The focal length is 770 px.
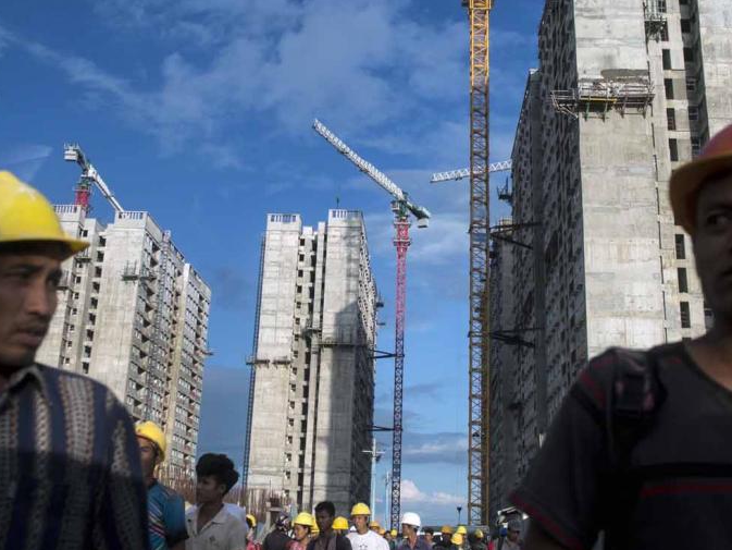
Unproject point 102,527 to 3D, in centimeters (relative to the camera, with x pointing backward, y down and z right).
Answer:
(-179, 59, -61)

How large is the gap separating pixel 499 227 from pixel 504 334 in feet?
26.3

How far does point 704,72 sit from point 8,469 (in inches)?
1818

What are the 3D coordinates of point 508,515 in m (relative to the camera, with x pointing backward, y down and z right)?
(-23.44, 7.48, 4.44)

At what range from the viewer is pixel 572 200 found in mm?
40888

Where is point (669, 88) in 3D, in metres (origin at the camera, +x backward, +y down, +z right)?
(-44.01, -10.69, 17.50)

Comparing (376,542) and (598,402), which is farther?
(376,542)

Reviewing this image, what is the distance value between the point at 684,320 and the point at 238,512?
3532cm

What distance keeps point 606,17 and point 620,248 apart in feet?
42.0

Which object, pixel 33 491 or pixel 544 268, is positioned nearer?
pixel 33 491

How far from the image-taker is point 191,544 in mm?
6236

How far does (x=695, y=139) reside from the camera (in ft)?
140

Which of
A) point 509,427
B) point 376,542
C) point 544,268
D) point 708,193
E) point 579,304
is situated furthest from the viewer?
point 509,427

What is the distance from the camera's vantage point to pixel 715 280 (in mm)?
1428

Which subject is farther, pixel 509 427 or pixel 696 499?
pixel 509 427

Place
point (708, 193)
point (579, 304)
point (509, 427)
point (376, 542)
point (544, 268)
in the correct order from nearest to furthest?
point (708, 193)
point (376, 542)
point (579, 304)
point (544, 268)
point (509, 427)

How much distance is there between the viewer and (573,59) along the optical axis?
135 feet

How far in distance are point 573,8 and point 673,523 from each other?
1721 inches

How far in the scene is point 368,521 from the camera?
39.6 ft

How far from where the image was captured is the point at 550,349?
45467mm

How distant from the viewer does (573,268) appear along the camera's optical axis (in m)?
39.9

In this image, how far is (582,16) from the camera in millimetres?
40630

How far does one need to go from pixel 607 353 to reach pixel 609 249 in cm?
3747
